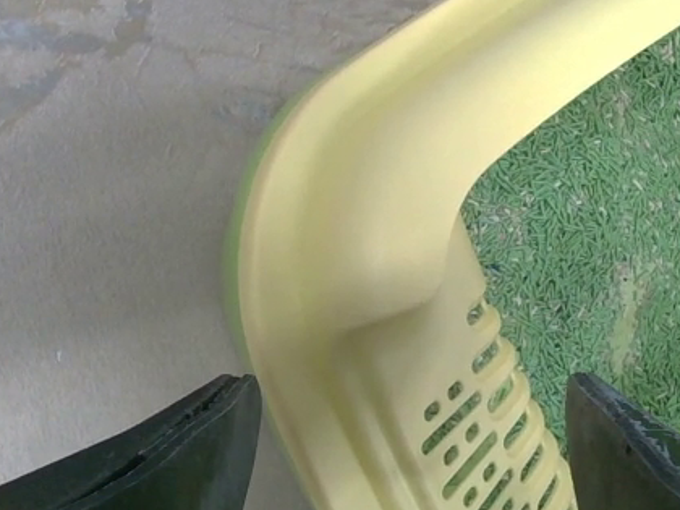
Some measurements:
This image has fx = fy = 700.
Q1. Is the surface at (601, 191) less than 0.27 metres from the camera?
A1. no

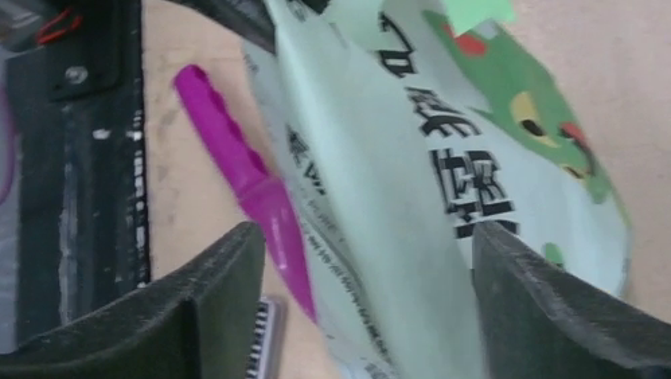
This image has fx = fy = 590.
Q2. Is the surface at (495, 289) less than 0.16 metres from the camera?
A2. yes

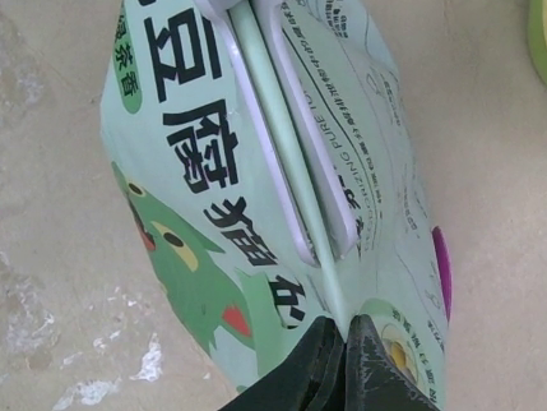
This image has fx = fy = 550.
Q3. Is the surface at (462, 133) less than 0.8 metres from the camera?
A3. yes

